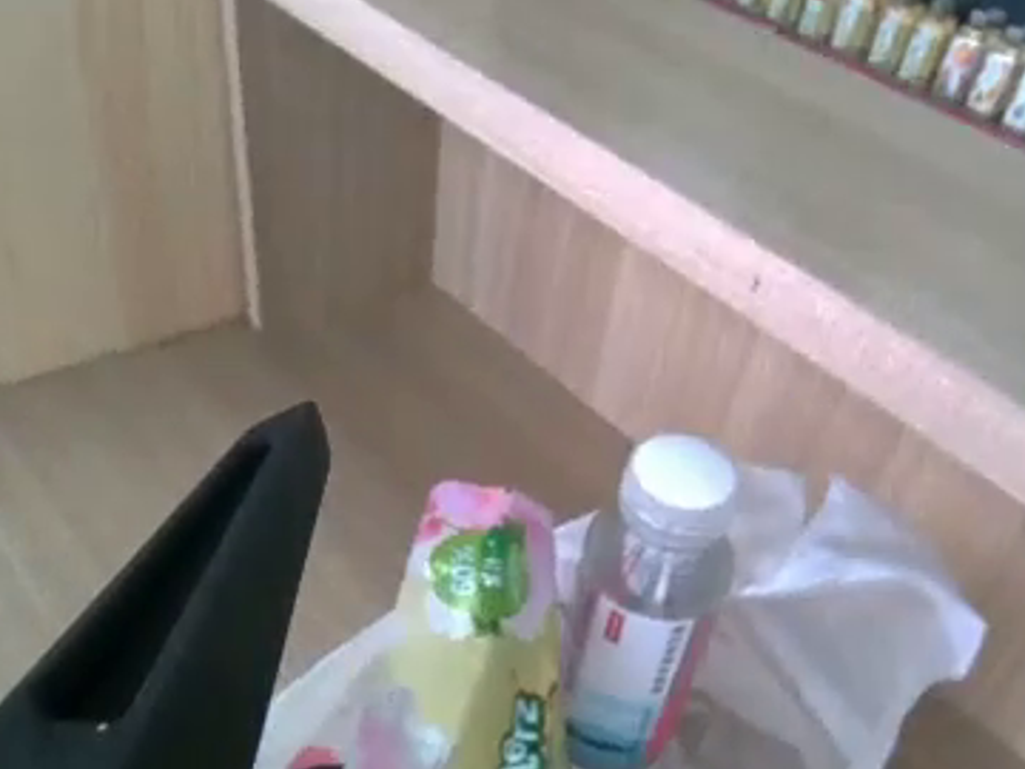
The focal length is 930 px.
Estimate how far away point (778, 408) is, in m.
0.515
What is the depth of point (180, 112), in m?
0.536
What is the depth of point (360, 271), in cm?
67.6
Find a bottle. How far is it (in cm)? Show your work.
Position in the image: (659, 548)
Opposite edges: (580, 588), (712, 621)
Apparent span = sqrt((712 - 580)^2 + (621 - 588)^2) = 136 px
Actual span: about 5.0 cm
Distance from the camera = focal length * actual span / apparent span = 930 * 5.0 / 136 = 34.2 cm
